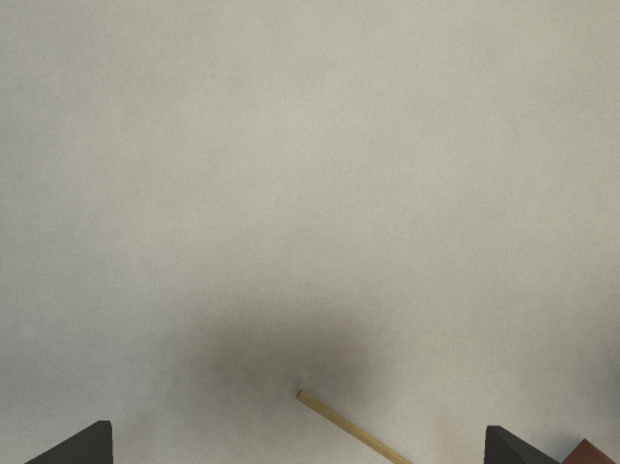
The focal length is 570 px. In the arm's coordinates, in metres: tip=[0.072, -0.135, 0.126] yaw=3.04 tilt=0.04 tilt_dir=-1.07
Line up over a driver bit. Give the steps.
Driver bit: at (351, 428)
Where the gripper would land: (303, 375)
Error right in the image ≈ 0.013 m
Error up in the image ≈ -0.014 m
Image right, in the arm's axes = (cos(yaw), sin(yaw)) = (cos(3.04), sin(3.04)) = (-0.995, 0.101)
Image up, in the arm's axes = (-sin(yaw), cos(yaw)) = (-0.101, -0.995)
Move = error right × image right + error up × image up = 0.013 × (-0.995, 0.101) + (-0.014) × (-0.101, -0.995) = (-0.012, 0.015) m
Target = tip + move = (0.072, -0.135) + (-0.012, 0.015) = (0.060, -0.120) m
Length of the move = √((-0.012)² + 0.015²) = 0.019 m
Lined up to begin with (within 0.02 m)? 0.019 < 0.02, so yes
